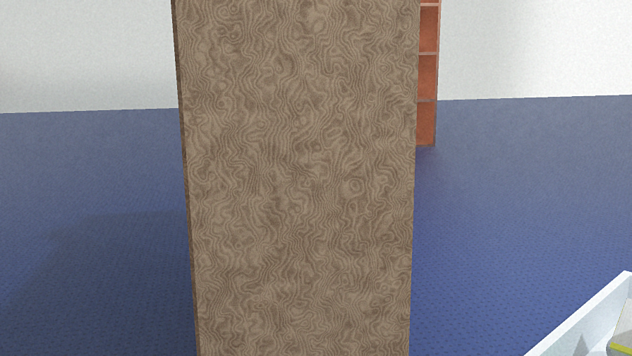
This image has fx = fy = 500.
extra camera distance the point at column 603, row 280 compared to the point at column 221, row 270	56 centimetres
estimated depth of the point at column 281, row 214	41 centimetres
sensor-to-point at column 137, row 157 distance	228 centimetres
z offset the point at column 610, row 289 from the point at column 209, row 22	40 centimetres
the point at column 137, row 157 distance from the point at column 610, row 289	199 centimetres
sensor-to-point at column 238, row 247 distance	41 centimetres
est. distance the point at column 209, row 22 to the point at column 221, row 270	19 centimetres
distance from the point at column 603, row 280 to the point at column 281, row 214	82 centimetres
